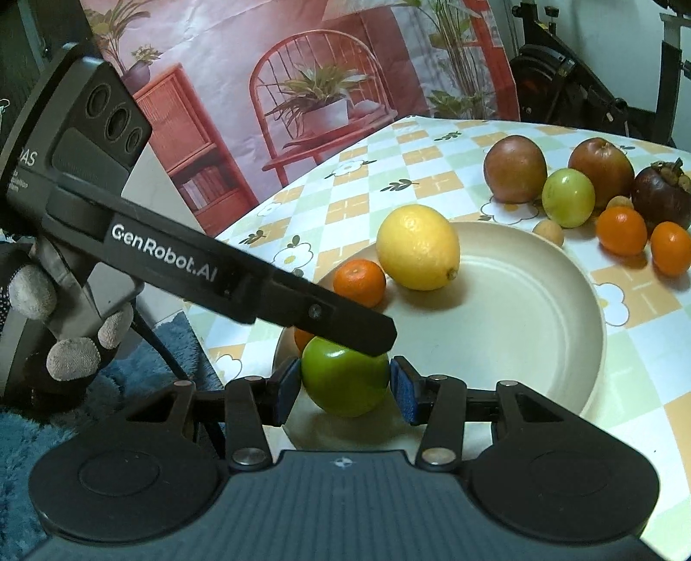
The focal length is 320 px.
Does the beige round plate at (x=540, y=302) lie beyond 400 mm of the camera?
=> No
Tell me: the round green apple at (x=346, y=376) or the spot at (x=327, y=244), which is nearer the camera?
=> round green apple at (x=346, y=376)
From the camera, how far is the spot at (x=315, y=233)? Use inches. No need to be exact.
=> 14
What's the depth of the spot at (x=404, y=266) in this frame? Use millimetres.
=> 196
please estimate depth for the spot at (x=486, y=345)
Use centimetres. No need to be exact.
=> 17
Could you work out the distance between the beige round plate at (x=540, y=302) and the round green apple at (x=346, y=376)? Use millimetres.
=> 128
